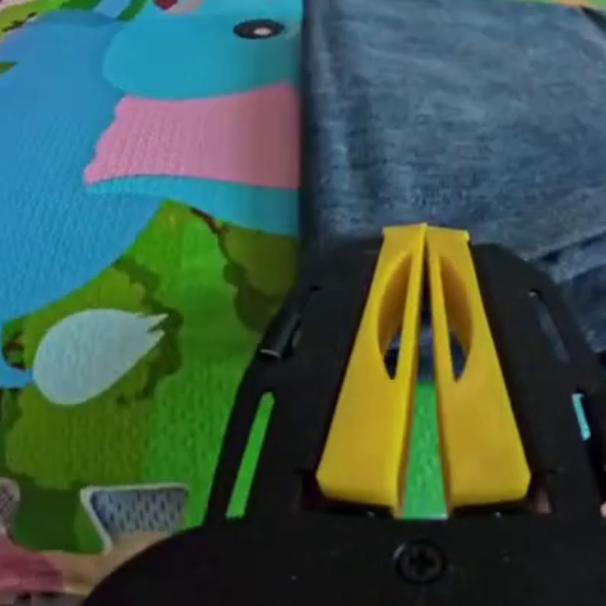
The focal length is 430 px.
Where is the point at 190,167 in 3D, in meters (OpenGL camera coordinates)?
(-0.075, 0.083, -0.267)

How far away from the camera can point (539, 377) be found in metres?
0.072

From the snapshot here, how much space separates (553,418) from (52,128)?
1.210 ft

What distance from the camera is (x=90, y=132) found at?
29.3 centimetres

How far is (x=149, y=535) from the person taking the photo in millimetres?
179

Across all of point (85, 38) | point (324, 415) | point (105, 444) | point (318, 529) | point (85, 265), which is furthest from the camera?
point (85, 38)

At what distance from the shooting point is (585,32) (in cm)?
28.4

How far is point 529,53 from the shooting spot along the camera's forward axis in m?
0.270

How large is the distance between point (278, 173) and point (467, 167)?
4.60 inches

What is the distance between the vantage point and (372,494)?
0.067 meters

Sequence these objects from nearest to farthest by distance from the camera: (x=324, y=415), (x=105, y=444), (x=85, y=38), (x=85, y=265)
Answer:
1. (x=324, y=415)
2. (x=105, y=444)
3. (x=85, y=265)
4. (x=85, y=38)

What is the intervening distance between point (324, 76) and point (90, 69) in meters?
0.245

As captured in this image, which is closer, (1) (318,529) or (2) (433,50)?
(1) (318,529)

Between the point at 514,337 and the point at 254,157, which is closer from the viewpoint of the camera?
the point at 514,337

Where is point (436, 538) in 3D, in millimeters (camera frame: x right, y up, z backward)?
(16, -33, -53)

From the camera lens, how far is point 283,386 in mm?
84

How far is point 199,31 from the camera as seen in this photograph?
38.0cm

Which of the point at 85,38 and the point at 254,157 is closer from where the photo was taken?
the point at 254,157

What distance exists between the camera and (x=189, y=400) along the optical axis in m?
0.197

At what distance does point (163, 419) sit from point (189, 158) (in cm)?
16.5

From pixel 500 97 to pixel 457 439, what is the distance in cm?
25.9

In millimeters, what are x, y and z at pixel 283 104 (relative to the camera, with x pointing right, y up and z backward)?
(-21, 147, -303)

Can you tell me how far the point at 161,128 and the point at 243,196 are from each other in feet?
0.326
